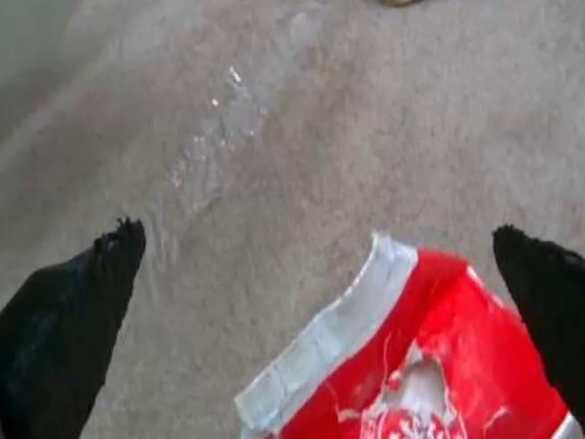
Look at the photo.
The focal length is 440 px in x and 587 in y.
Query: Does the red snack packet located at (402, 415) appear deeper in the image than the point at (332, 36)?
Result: No
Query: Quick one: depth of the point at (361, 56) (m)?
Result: About 0.365 meters
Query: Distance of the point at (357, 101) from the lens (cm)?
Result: About 33.0 centimeters
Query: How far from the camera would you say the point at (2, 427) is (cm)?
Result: About 6.7 centimeters
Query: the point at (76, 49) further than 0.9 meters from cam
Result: No
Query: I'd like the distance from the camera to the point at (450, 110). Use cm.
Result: About 31.3 centimeters
